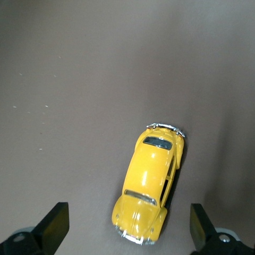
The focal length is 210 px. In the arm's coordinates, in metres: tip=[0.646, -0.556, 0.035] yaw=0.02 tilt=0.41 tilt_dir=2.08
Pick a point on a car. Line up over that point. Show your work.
Car: at (149, 183)
Spot straight below the gripper: (132, 206)
Gap right in the picture ≈ 0.015 m
Gap up in the picture ≈ 0.018 m
Picture right, in the arm's axes = (cos(yaw), sin(yaw)) = (cos(0.02), sin(0.02)) = (1.000, 0.020)
Picture up, in the arm's axes = (-sin(yaw), cos(yaw)) = (-0.020, 1.000)
Move = gap right × picture right + gap up × picture up = 0.015 × (1.000, 0.020) + 0.018 × (-0.020, 1.000) = (0.015, 0.018) m
New position = tip + move = (0.646, -0.556) + (0.015, 0.018) = (0.661, -0.538) m
Distance to move = √(0.015² + 0.018²) = 0.023 m
Lined up before moving (within 0.02 m)? 0.023 ≥ 0.02, so no
